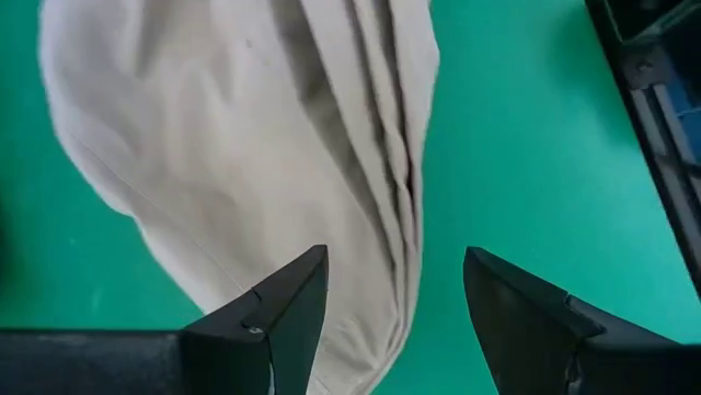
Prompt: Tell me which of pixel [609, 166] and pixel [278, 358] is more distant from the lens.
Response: Pixel [609, 166].

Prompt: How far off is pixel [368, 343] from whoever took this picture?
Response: Looks like 17.3 centimetres.

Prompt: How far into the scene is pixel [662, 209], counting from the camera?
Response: Somewhere near 18.7 centimetres.

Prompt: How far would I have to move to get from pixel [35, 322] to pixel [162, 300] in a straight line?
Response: Somewhere around 7.0 centimetres.

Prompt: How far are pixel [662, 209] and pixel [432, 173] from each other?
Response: Best guess: 12.3 centimetres.

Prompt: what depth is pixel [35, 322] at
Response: That's 18.9 centimetres.

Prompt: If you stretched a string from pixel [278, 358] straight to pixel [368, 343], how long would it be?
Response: About 12.0 centimetres apart.

